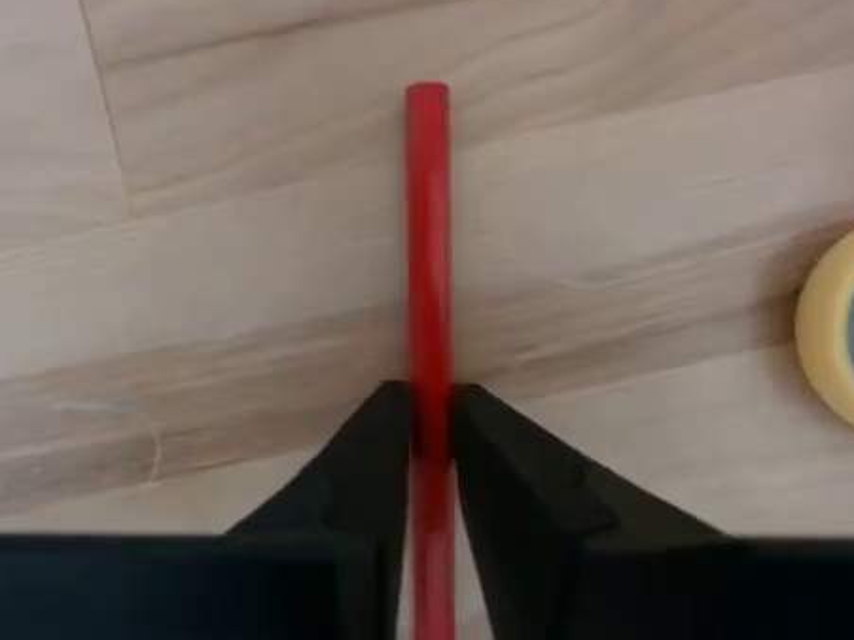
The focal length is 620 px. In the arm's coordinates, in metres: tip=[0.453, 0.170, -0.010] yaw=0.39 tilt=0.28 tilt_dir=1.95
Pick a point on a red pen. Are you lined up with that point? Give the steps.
Red pen: at (425, 243)
Spot straight below the gripper: (426, 406)
Error right in the image ≈ -0.001 m
Error up in the image ≈ 0.029 m
Image right, in the arm's axes = (cos(yaw), sin(yaw)) = (cos(0.39), sin(0.39)) = (0.925, 0.380)
Image up, in the arm's axes = (-sin(yaw), cos(yaw)) = (-0.380, 0.925)
Move = error right × image right + error up × image up = -0.001 × (0.925, 0.380) + 0.029 × (-0.380, 0.925) = (-0.012, 0.026) m
Goal = tip + move = (0.453, 0.170) + (-0.012, 0.026) = (0.441, 0.196) m
Distance to move = √((-0.012)² + 0.026²) = 0.029 m
Lined up (within 0.02 m)? 0.029 ≥ 0.02, so no
